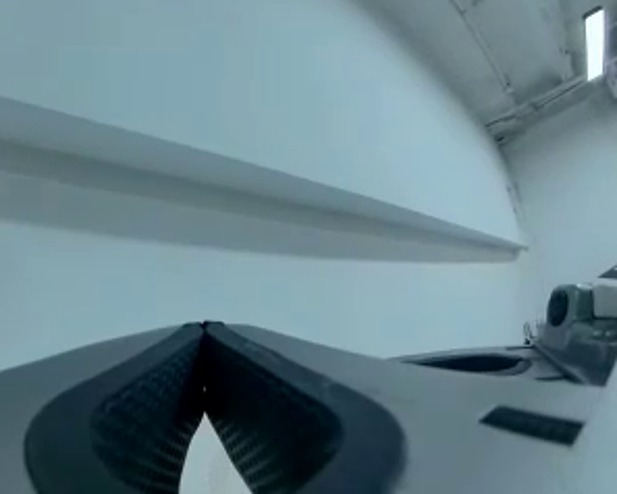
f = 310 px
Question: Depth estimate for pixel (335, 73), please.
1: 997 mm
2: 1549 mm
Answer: 1

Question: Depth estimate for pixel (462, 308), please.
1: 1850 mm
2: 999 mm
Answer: 1

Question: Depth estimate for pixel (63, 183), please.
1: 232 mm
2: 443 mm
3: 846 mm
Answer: 2

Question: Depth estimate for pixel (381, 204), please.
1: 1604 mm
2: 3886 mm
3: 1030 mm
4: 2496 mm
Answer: 3

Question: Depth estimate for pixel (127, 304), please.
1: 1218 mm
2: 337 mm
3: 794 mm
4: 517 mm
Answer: 4

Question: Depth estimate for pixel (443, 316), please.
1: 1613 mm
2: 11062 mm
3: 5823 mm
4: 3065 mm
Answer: 1

